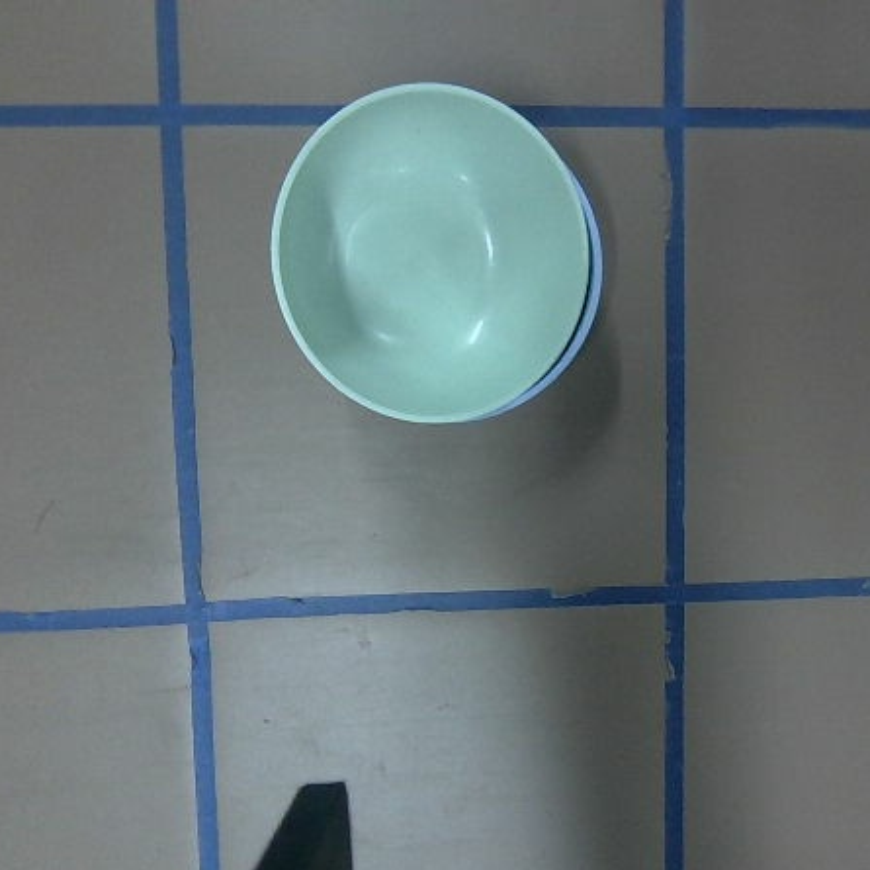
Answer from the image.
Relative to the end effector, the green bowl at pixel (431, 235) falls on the left.
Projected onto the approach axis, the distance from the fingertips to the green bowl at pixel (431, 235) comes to 292 millimetres.
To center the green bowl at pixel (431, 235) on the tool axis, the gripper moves 72 millimetres left and 139 millimetres up.
